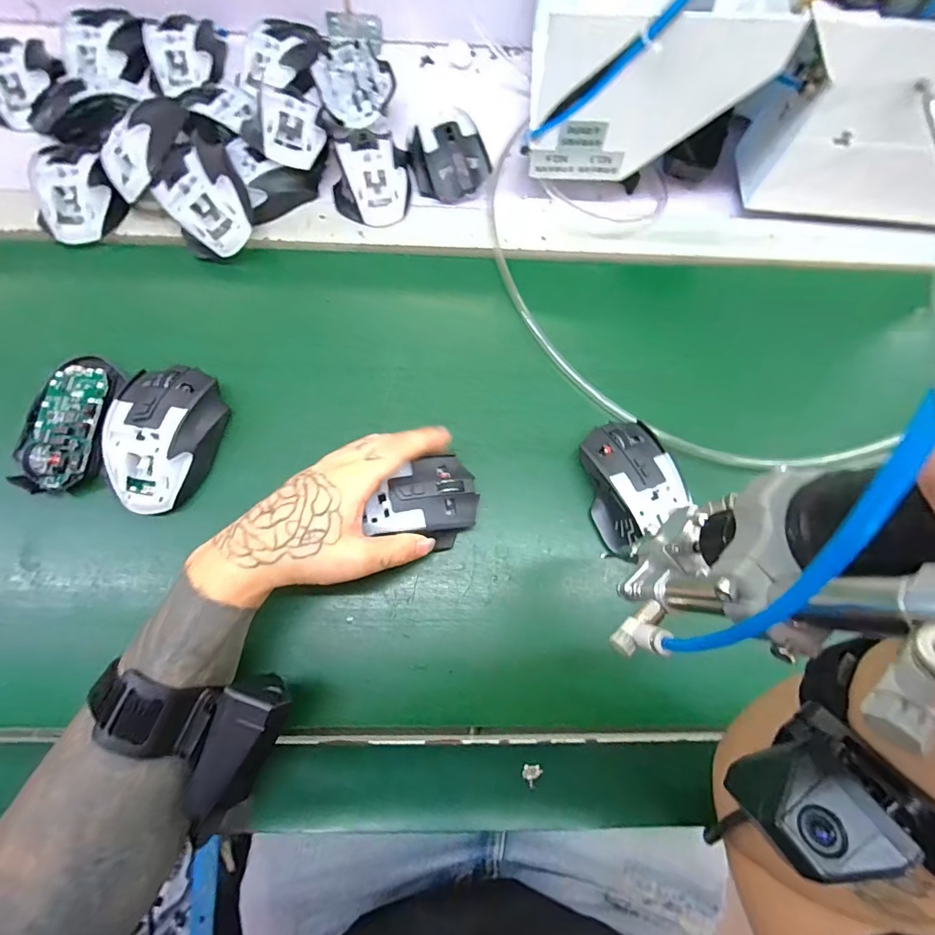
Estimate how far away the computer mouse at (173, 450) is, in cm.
34.0
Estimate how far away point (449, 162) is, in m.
0.412
